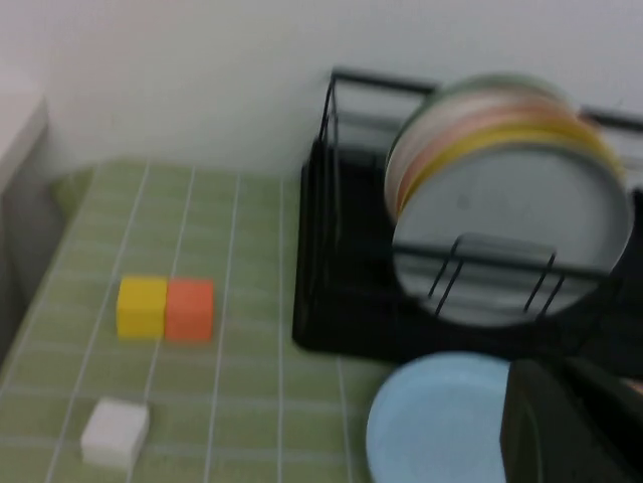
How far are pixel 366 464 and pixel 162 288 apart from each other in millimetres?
216

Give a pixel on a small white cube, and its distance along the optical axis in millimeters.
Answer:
[115, 433], 406 millimeters

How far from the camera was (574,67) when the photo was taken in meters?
0.671

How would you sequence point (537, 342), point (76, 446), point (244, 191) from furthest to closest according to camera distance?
point (244, 191) > point (537, 342) > point (76, 446)

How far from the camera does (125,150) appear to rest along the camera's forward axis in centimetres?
73.0

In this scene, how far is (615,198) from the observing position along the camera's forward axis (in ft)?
1.591

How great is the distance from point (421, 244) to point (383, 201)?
0.625ft

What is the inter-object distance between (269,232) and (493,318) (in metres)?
0.249

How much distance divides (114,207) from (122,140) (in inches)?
4.55

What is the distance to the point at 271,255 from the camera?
24.60 inches

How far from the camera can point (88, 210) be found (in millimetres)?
633

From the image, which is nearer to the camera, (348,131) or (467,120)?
(467,120)

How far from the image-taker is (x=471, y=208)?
50.3 cm

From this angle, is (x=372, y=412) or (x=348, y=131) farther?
(x=348, y=131)

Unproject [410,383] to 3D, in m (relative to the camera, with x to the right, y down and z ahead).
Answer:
(0.076, 0.111, 0.501)

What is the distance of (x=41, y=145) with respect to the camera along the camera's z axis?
28.55 inches

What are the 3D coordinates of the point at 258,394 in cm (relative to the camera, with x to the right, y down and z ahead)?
(-4.7, 11.5, 48.1)

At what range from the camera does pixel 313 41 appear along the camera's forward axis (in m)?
0.644
